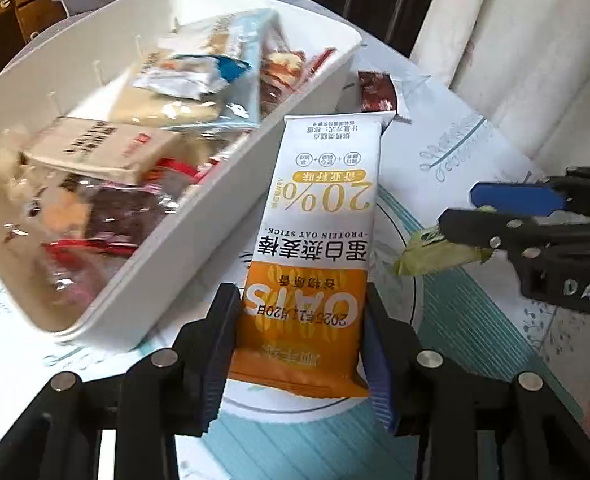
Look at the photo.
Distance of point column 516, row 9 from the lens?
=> 28.1 cm
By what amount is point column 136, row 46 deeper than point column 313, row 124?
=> 17.9 cm
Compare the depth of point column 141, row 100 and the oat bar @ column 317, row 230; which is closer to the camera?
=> the oat bar @ column 317, row 230
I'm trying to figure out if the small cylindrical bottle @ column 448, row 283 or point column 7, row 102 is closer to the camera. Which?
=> This photo doesn't show any small cylindrical bottle.
